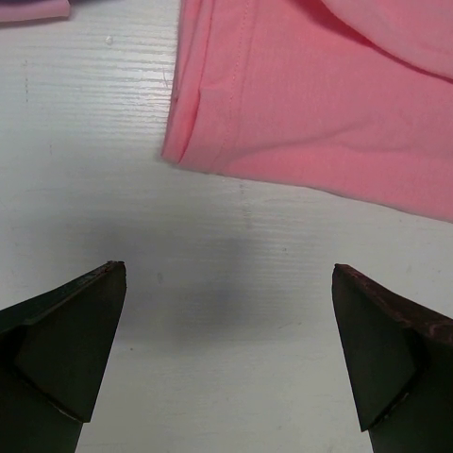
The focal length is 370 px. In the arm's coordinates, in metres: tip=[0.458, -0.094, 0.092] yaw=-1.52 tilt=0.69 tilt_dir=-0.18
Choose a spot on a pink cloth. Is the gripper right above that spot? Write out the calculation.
Pink cloth: at (408, 106)
Spot straight below the gripper: (208, 230)
Error right in the image ≈ 0.123 m
Error up in the image ≈ 0.074 m
Image right, in the arm's axes = (cos(yaw), sin(yaw)) = (cos(-1.52), sin(-1.52)) = (0.051, -0.999)
Image up, in the arm's axes = (-sin(yaw), cos(yaw)) = (0.999, 0.051)
Move = error right * image right + error up * image up = 0.123 * (0.051, -0.999) + 0.074 * (0.999, 0.051) = (0.080, -0.119) m
Goal = tip + move = (0.458, -0.094) + (0.080, -0.119) = (0.538, -0.213) m
Distance to move = sqrt(0.080^2 + (-0.119)^2) = 0.143 m
Lined up (within 0.02 m)? 0.143 >= 0.02, so no
